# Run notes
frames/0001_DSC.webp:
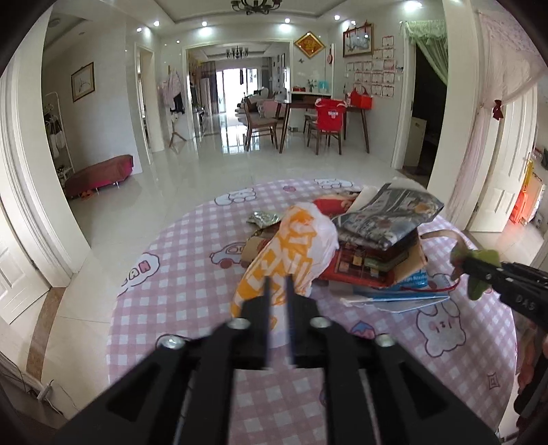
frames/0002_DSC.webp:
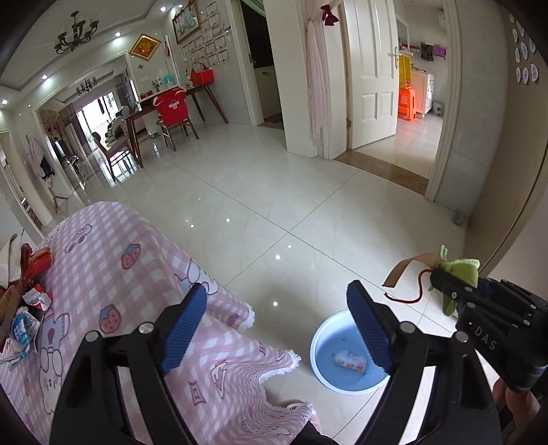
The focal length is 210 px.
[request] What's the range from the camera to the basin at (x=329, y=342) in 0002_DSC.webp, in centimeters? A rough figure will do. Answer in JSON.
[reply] {"estimate_cm": 64}
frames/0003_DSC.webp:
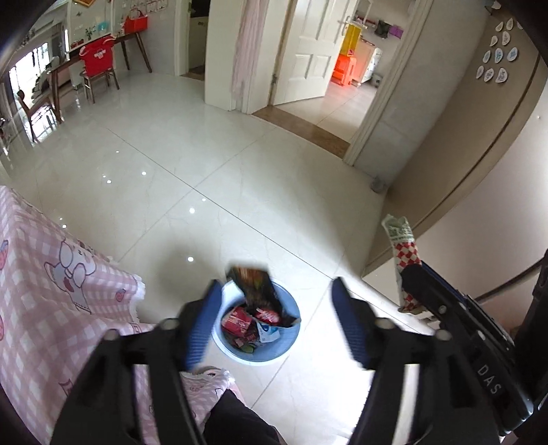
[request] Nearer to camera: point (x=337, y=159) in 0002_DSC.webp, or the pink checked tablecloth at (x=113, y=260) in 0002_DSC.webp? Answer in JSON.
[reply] {"estimate": "pink checked tablecloth at (x=113, y=260) in 0002_DSC.webp"}
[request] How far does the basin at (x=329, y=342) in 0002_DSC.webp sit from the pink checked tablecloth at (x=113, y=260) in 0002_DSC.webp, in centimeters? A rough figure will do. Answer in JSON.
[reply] {"estimate_cm": 69}
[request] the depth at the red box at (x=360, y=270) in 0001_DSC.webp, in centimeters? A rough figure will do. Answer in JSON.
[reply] {"estimate_cm": 17}
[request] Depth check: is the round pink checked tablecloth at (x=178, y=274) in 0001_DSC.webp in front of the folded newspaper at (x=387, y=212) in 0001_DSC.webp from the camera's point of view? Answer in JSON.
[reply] {"estimate": false}
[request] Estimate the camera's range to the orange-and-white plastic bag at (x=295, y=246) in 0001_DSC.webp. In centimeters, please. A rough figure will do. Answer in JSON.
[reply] {"estimate_cm": 14}
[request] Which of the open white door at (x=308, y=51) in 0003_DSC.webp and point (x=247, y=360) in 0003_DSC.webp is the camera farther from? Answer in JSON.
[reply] {"estimate": "open white door at (x=308, y=51) in 0003_DSC.webp"}
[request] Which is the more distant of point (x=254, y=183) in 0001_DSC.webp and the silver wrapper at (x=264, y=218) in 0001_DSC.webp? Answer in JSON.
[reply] {"estimate": "point (x=254, y=183) in 0001_DSC.webp"}
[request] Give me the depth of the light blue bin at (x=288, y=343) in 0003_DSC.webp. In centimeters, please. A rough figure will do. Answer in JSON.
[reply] {"estimate_cm": 50}
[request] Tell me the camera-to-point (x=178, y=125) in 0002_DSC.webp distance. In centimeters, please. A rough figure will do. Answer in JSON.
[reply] {"estimate_cm": 232}
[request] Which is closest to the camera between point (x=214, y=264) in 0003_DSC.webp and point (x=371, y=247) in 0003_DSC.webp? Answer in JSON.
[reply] {"estimate": "point (x=214, y=264) in 0003_DSC.webp"}
